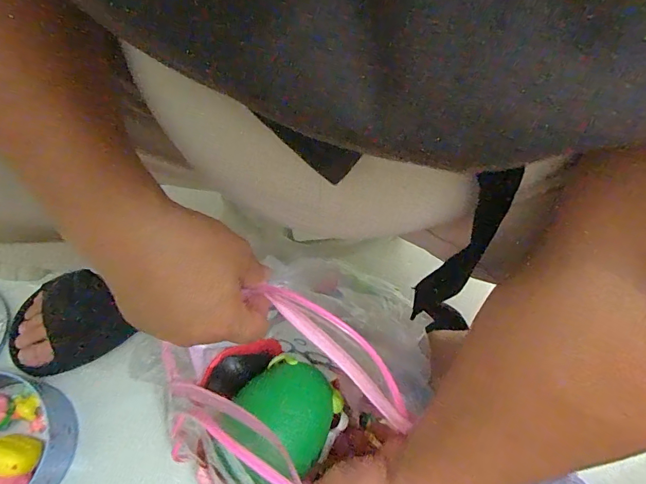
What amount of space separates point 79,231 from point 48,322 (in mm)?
217

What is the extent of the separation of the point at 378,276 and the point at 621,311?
0.270 m

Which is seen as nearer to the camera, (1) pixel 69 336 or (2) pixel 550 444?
(2) pixel 550 444

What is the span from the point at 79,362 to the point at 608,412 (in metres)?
0.485

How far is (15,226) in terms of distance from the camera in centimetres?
27.5

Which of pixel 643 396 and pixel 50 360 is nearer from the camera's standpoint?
pixel 643 396

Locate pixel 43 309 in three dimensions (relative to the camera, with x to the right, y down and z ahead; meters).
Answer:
(-0.329, 0.080, 0.441)

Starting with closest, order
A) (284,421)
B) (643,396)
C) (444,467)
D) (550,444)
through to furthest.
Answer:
(643,396) → (550,444) → (444,467) → (284,421)

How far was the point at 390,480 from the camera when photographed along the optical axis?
0.914ft

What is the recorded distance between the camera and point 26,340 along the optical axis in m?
0.428

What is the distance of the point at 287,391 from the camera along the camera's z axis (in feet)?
1.143

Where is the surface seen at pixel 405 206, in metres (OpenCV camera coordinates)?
(0.044, -0.019, 0.223)

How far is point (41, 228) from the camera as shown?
28.6 cm

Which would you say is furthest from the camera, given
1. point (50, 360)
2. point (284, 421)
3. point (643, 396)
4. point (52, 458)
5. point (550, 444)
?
point (50, 360)

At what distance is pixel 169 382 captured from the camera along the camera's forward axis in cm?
30.4

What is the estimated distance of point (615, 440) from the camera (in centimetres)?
17.0

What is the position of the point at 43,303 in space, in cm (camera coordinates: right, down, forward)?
(-33.1, 7.3, 44.3)

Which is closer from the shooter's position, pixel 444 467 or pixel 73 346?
pixel 444 467

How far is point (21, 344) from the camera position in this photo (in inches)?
16.88

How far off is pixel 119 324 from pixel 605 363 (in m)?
0.471

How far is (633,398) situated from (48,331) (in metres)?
0.514

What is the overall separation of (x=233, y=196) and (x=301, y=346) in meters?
0.194

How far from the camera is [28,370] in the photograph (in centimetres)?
41.7
